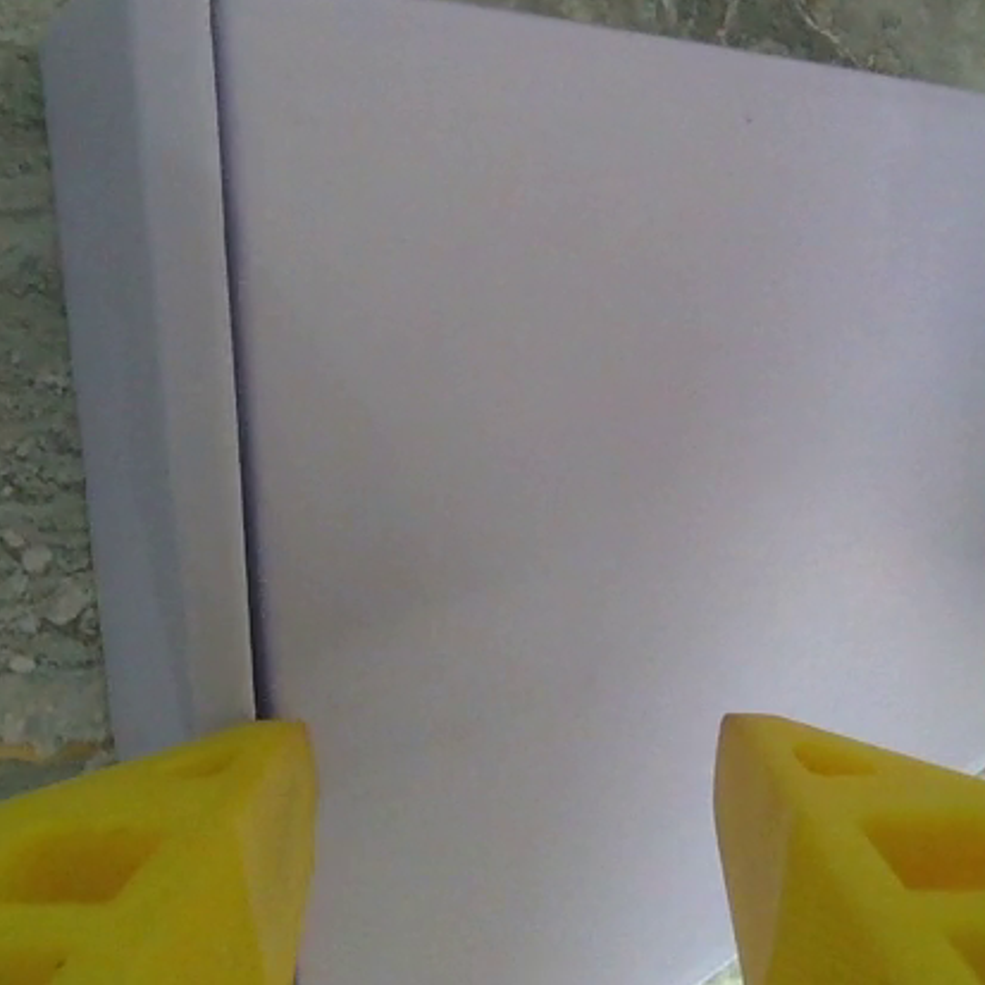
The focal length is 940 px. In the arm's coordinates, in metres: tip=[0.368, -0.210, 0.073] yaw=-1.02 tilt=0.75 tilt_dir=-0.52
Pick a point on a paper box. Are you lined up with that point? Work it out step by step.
Paper box: pixel (628, 394)
Where the gripper would land if lowered vertically: (425, 720)
Error right in the picture: about 0.031 m
Error up in the picture: about 0.035 m
Picture right, in the arm's axes = (cos(yaw), sin(yaw)) = (cos(-1.02), sin(-1.02)) = (0.523, -0.852)
Picture up, in the arm's axes = (-sin(yaw), cos(yaw)) = (0.852, 0.523)
Move = error right * picture right + error up * picture up = 0.031 * (0.523, -0.852) + 0.035 * (0.852, 0.523) = (0.046, -0.008) m
New position = tip + move = (0.368, -0.210) + (0.046, -0.008) = (0.414, -0.218) m
Length of the move = sqrt(0.046^2 + (-0.008)^2) = 0.047 m
Lined up (within 0.02 m)? 0.047 >= 0.02, so no
